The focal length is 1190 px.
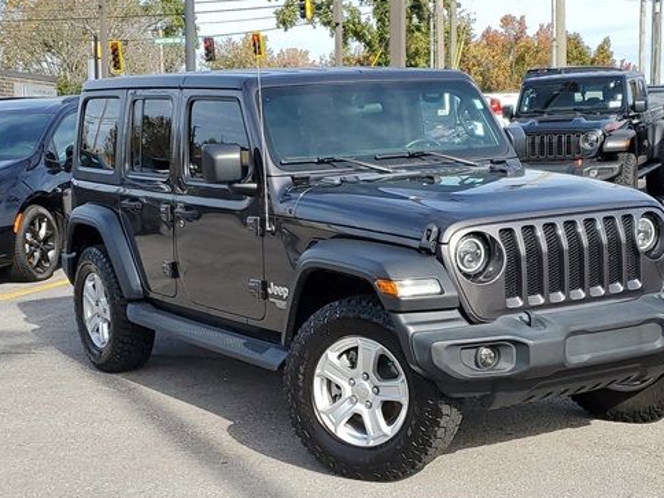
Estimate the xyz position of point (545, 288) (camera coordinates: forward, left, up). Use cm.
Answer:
(522, -94, -17)

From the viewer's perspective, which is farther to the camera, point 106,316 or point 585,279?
point 106,316

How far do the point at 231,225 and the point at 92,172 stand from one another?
6.51 feet

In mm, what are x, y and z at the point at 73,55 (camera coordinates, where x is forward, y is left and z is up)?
(74797, 16060, 12014)

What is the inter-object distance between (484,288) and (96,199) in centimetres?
363

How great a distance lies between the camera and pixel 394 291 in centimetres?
501

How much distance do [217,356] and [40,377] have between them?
3.94 ft

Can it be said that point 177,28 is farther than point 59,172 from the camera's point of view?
Yes

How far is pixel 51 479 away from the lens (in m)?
5.66

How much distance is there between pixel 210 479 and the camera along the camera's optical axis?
5.57 meters

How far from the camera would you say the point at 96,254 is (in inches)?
310

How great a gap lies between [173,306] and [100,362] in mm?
981

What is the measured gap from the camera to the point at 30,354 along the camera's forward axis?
861cm

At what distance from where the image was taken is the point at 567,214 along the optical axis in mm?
5319

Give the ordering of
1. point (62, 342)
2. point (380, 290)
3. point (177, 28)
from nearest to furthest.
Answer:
point (380, 290), point (62, 342), point (177, 28)

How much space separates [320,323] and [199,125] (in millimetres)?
1896

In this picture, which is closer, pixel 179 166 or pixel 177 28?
pixel 179 166

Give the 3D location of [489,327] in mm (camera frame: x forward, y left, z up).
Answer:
(5019, -663, -330)

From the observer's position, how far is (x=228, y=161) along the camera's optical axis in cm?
598

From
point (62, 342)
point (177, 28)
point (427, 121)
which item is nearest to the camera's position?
point (427, 121)

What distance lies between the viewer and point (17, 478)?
225 inches

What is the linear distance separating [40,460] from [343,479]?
160 cm

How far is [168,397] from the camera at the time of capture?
7215 mm
